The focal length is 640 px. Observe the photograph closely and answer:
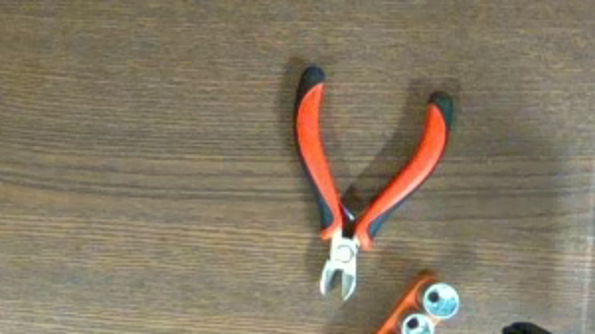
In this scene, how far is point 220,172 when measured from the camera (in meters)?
0.323

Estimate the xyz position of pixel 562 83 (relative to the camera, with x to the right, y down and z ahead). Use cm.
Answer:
(12.7, -4.1, 33.5)

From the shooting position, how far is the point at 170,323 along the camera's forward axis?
0.319 m

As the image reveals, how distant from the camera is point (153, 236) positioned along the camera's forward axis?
1.049 ft

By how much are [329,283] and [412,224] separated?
1.96 inches

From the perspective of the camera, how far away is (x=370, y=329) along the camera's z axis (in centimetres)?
32.5

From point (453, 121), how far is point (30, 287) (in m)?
0.229

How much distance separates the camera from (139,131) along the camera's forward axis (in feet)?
1.053

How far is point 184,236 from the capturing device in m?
0.321

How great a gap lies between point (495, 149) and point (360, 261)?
85 millimetres

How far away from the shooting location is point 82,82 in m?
0.320

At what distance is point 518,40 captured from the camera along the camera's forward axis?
1.097ft

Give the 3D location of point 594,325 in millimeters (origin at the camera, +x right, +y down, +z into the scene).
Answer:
(138, 74, 332)

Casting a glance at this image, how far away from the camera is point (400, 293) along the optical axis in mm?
327

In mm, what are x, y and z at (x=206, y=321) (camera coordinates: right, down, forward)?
(-46, 76, 320)

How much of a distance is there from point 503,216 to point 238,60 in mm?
150

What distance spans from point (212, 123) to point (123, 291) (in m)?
0.096

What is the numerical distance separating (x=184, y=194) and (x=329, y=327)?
96mm
